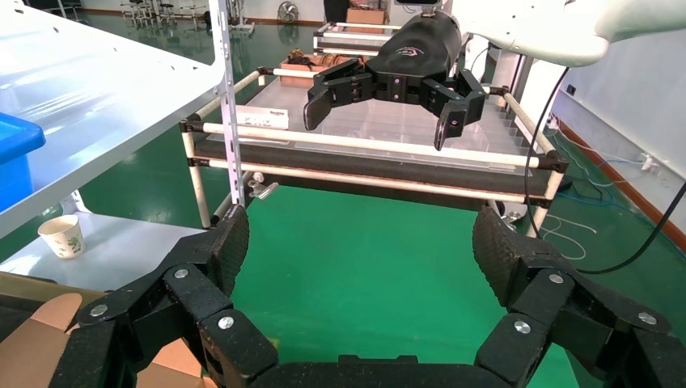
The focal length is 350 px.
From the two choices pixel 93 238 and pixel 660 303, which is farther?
pixel 660 303

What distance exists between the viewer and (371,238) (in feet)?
2.322

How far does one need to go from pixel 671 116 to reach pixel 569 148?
2.708 feet

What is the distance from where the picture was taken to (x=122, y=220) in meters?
0.909

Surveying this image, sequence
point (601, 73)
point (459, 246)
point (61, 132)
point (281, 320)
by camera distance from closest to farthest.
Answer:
point (61, 132)
point (281, 320)
point (459, 246)
point (601, 73)

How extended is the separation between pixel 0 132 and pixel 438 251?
2.082ft

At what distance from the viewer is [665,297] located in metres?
1.653

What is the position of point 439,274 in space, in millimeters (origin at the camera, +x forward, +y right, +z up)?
(639, 174, -139)

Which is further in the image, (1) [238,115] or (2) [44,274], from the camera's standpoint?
(1) [238,115]

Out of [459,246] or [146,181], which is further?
[146,181]

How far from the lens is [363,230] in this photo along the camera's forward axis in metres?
0.725

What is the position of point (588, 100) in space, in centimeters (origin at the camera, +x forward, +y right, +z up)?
(285.2, 200.1, 80.0)

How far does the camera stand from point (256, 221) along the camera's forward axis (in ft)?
2.393

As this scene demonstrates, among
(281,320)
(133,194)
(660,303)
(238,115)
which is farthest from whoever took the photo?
(133,194)

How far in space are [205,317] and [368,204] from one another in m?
0.718

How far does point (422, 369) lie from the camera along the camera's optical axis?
71mm

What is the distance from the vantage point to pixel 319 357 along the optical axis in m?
0.494

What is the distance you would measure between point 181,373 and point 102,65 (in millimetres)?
536

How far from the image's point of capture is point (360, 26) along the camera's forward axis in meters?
3.242

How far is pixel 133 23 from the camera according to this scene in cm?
502.9

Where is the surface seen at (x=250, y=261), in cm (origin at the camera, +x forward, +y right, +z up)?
(63.6, -16.9, -11.4)

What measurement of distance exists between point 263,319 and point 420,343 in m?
0.240

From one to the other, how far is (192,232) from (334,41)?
2277 millimetres
